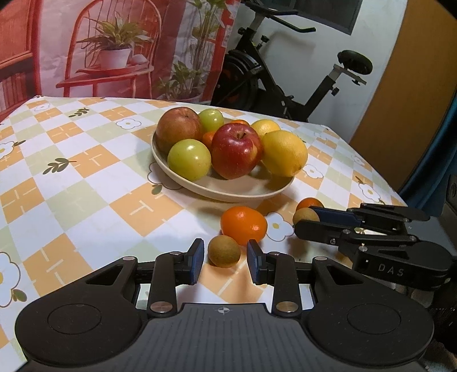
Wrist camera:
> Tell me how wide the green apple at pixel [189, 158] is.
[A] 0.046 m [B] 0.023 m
[A] 0.046 m
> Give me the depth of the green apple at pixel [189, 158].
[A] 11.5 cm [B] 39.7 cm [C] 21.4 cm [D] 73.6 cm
[C] 21.4 cm
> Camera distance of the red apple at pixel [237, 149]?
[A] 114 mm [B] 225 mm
[B] 225 mm
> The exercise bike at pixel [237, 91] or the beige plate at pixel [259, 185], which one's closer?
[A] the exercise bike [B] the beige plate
[B] the beige plate
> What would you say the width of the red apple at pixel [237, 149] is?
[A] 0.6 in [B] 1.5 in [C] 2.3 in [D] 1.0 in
[C] 2.3 in
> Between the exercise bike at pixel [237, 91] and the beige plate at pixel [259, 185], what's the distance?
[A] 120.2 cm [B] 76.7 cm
[A] 120.2 cm
